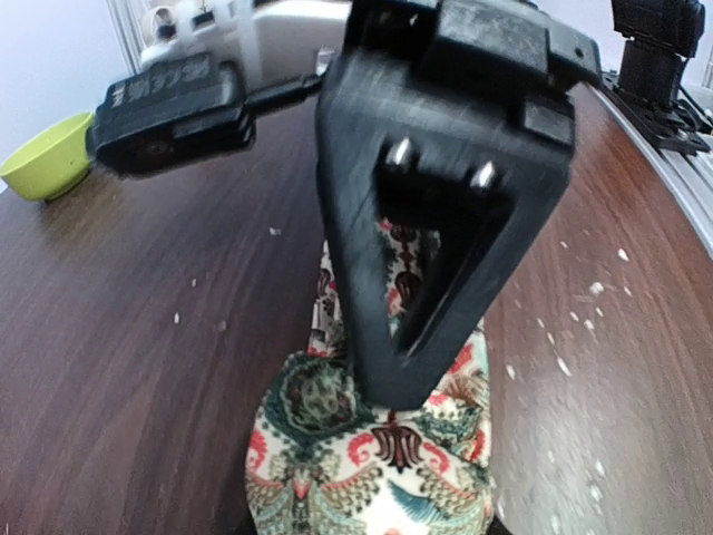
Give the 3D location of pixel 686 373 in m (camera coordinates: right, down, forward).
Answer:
(0.131, 0.039, 0.111)

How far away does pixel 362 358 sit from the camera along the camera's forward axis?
3.25 inches

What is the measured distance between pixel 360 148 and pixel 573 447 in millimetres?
111

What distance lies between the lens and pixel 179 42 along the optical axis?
0.094 m

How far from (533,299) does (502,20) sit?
0.367ft

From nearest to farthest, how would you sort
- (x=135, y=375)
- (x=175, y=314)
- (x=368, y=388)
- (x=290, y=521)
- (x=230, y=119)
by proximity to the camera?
(x=290, y=521)
(x=368, y=388)
(x=230, y=119)
(x=135, y=375)
(x=175, y=314)

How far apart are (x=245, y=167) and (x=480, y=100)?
0.204 metres

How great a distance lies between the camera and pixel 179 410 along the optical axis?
0.124 metres

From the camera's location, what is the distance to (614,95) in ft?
0.965

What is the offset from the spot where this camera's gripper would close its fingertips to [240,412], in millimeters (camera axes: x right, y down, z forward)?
(-46, -5, 30)

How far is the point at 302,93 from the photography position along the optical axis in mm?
123

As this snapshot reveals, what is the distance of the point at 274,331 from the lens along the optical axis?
146 mm

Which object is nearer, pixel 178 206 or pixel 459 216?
pixel 459 216

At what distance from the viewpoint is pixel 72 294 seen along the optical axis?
0.173 metres

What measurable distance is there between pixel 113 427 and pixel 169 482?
0.038 m

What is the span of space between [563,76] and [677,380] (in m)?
0.124

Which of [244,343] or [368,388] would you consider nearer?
[368,388]

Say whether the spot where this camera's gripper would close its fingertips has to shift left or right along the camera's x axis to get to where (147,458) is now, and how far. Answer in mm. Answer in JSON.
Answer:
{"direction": "left", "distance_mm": 80}

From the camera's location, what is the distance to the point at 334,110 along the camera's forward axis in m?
0.070

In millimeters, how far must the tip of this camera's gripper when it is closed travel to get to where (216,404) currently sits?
65

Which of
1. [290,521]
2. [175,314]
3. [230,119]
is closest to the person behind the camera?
[290,521]

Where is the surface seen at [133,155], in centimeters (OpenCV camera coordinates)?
(-7.7, -4.1, 10.3)

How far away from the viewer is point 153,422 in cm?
12.0

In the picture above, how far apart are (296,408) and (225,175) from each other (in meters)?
0.206

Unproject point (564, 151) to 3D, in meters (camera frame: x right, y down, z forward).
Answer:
(0.046, -0.030, 0.076)

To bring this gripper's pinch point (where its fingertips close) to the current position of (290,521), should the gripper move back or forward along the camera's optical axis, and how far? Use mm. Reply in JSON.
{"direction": "back", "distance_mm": 32}
